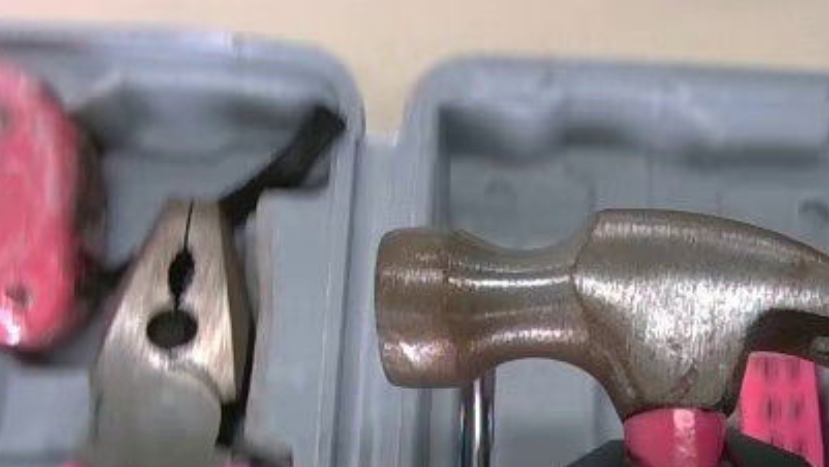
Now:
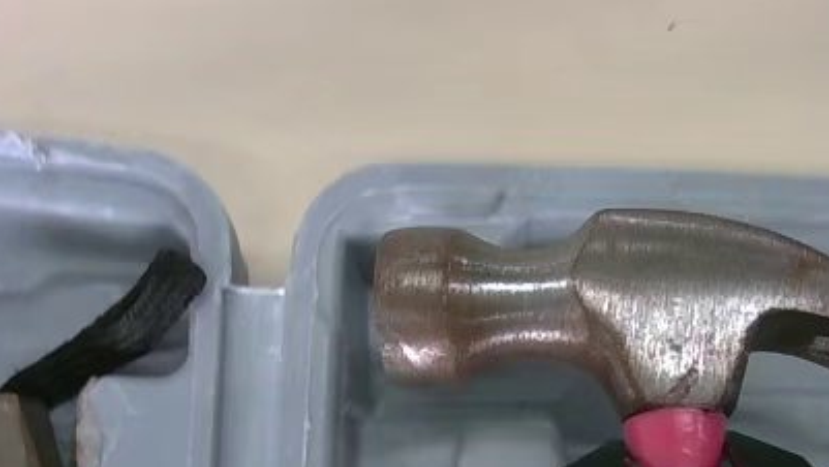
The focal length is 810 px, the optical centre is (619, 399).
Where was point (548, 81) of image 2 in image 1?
[585, 21]
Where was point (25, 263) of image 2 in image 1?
[218, 124]
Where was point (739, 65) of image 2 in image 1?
[728, 10]
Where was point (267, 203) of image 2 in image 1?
[379, 102]
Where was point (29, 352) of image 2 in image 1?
[216, 187]
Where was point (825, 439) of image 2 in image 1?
hidden
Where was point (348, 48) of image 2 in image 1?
out of view
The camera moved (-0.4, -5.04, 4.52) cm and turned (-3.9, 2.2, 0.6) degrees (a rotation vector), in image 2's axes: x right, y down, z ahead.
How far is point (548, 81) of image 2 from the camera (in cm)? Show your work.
In image 1: (585, 21)
Lens distortion: small
Without the rotation = (585, 21) rotated by (3.9, -2.2, -0.6) degrees = (548, -49)
Shift in y = -49 - 81 = -130 px
Pixels from centre = -49 - 399 = -448 px
Depth = (focal length × move down - pixels from centre × move ahead) / shift = (810 × (-5.04) - (-448) × 4.52) / (-130) = (-4082.4 - (-2024.96)) / (-130) = -2057.44 / (-130) = 15.8 cm
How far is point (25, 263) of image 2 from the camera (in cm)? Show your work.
In image 1: (218, 124)
Lens distortion: too large to triangulate
Depth by eye ≈ 12.3 cm
